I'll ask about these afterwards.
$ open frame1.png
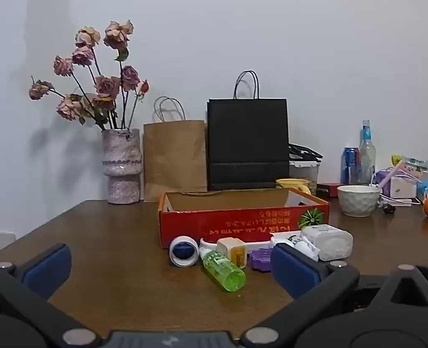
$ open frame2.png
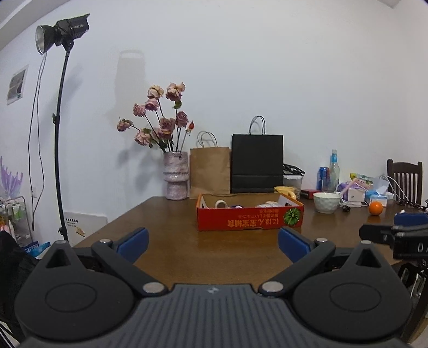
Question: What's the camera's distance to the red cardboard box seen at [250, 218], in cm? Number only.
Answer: 57.4

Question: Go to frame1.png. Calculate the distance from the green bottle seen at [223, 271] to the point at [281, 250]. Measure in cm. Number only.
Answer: 28.5

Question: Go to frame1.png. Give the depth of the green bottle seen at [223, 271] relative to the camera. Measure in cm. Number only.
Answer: 40.1

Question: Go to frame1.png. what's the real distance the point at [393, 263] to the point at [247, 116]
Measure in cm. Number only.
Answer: 64.7

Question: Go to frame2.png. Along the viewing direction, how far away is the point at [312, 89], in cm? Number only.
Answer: 102.1

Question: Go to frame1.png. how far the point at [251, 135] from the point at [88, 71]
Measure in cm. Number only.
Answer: 61.1

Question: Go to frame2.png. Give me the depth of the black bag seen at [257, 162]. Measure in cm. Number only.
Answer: 96.7

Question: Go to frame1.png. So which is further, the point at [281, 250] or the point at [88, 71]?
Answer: point at [88, 71]

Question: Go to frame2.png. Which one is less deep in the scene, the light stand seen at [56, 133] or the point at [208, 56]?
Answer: light stand seen at [56, 133]

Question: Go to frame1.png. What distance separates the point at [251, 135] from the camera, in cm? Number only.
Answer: 96.8

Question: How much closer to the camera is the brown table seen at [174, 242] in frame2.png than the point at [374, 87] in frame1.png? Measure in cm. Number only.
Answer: 58.7

